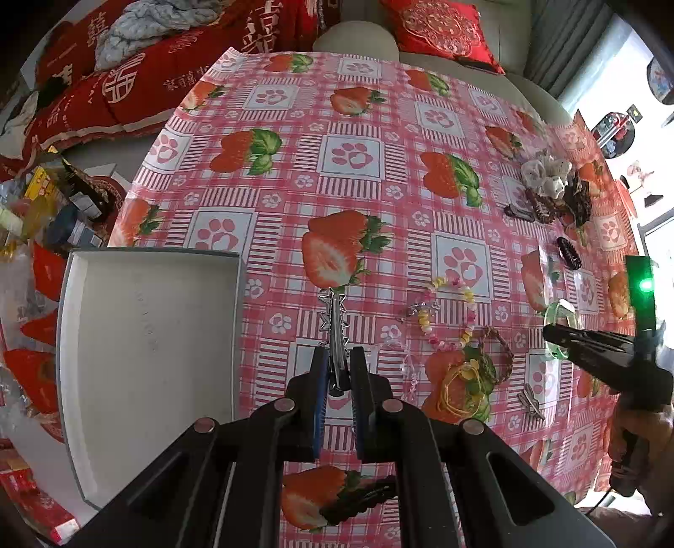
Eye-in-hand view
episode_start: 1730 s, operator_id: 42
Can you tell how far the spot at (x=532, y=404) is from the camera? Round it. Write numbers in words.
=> Twenty-two centimetres.
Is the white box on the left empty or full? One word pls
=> Empty
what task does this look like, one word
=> Sorting
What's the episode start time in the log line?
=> The episode start is 1730 s.
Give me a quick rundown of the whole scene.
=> A black two-jaw gripper holds a silver clip over a table with a pink checked strawberry-print cloth. Bracelets, hair ties and clips are spread over the cloth, with a pale box at the left and a second black gripper device held by a hand at the right. Behind the table are a red patterned cover and a seat with a red cushion.
